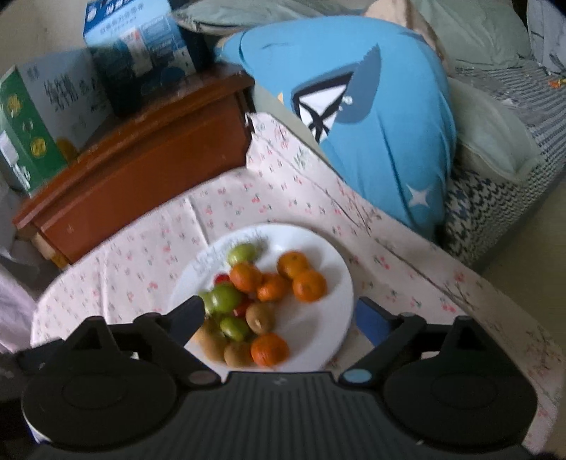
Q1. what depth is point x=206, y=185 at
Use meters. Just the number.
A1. 0.446

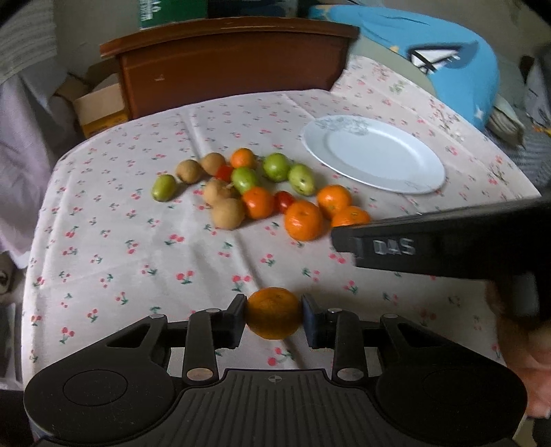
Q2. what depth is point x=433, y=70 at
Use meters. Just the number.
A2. 0.290

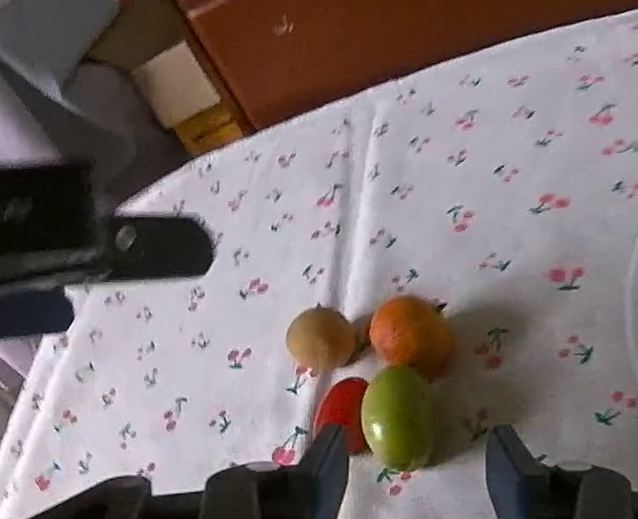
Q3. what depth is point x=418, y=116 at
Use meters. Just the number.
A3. 0.371

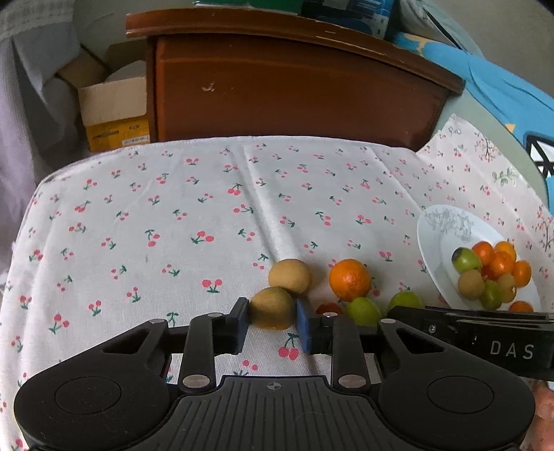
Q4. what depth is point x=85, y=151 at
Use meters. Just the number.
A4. 0.393

